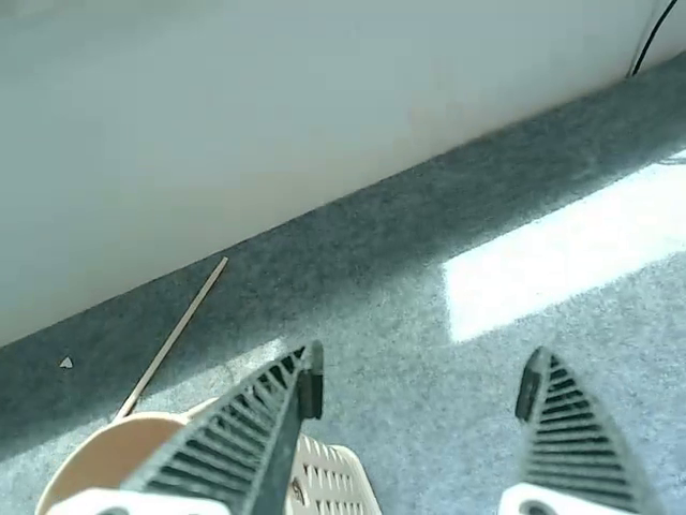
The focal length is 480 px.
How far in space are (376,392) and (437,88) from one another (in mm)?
252

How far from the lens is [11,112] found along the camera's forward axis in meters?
0.29

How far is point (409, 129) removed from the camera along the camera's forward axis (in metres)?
0.43

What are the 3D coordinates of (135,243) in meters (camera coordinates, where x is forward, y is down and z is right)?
(0.425, -0.013, -0.192)

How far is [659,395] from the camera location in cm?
29.7

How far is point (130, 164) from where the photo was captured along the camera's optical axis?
0.36 metres

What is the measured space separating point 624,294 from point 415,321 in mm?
142

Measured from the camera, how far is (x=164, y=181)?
1.256ft

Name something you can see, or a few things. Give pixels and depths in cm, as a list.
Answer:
- pale wall (268, 118): 36.9 cm

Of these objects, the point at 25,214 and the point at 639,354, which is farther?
the point at 25,214

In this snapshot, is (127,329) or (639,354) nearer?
(639,354)

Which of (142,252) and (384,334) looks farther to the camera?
(142,252)

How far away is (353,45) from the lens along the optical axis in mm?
341

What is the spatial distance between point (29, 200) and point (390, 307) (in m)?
0.27

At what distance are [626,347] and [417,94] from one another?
24.6 cm

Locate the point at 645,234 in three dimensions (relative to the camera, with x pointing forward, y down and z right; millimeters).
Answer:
(346, -17, 207)

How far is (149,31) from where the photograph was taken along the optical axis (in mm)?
282

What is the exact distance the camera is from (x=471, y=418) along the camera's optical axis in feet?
1.00
